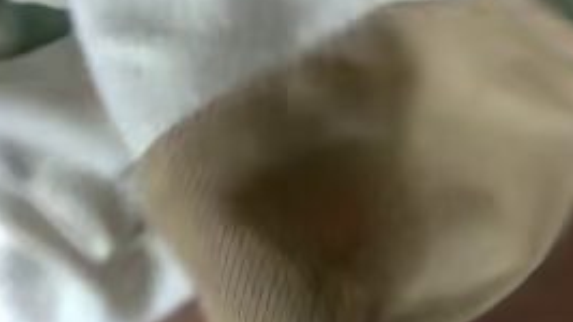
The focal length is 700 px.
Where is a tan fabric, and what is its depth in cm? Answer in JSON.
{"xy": [368, 187], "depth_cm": 10.8}
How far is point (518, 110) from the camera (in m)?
0.105
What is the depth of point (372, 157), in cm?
10.9
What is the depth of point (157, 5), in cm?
10.7
